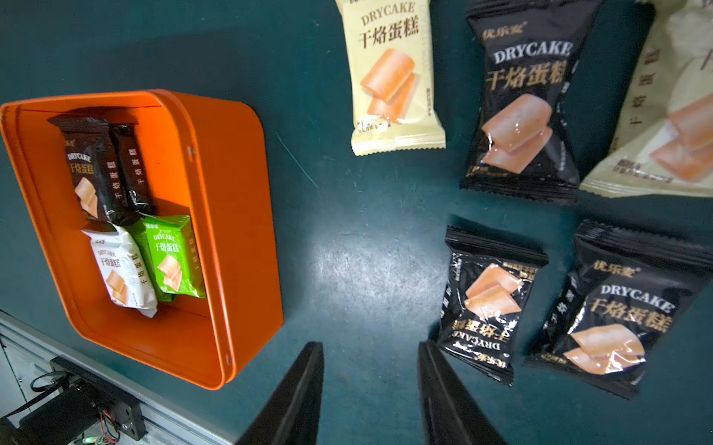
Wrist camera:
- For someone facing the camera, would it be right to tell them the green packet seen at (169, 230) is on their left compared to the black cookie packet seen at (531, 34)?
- no
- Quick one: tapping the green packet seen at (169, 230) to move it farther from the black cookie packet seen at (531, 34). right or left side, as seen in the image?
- right
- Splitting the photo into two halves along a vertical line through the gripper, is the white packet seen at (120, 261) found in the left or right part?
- left
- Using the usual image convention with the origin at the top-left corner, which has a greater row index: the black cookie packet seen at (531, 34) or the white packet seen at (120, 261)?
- the white packet
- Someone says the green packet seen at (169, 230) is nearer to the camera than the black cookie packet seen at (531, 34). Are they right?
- no
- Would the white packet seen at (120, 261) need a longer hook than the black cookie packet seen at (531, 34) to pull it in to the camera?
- yes
